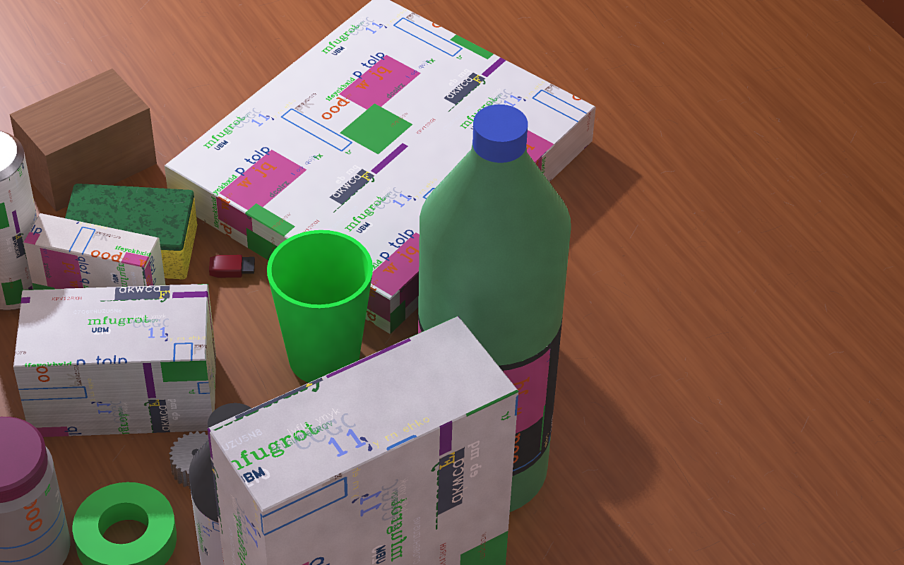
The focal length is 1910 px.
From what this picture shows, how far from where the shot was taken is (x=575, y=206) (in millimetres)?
1440

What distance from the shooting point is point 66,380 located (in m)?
1.241

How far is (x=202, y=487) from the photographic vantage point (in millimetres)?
1124

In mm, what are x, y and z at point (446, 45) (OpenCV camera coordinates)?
(-4, -187, 1503)

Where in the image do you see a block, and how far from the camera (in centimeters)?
[85,137], 139.6 centimeters

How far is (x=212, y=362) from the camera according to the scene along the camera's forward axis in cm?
129.3

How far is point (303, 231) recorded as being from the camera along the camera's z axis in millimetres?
1365

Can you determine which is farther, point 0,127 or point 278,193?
point 0,127

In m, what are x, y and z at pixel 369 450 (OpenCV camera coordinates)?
(-0.044, 0.090, 1.020)

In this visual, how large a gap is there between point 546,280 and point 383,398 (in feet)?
0.403

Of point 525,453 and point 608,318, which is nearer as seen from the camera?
point 525,453

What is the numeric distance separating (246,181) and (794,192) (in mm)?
416

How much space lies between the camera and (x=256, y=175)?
1.402 m

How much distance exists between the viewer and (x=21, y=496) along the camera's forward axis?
1.141 meters

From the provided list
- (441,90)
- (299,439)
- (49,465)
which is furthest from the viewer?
(441,90)

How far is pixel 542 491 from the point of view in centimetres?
126.3

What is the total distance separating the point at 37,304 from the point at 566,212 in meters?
0.380

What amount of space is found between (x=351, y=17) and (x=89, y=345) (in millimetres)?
410
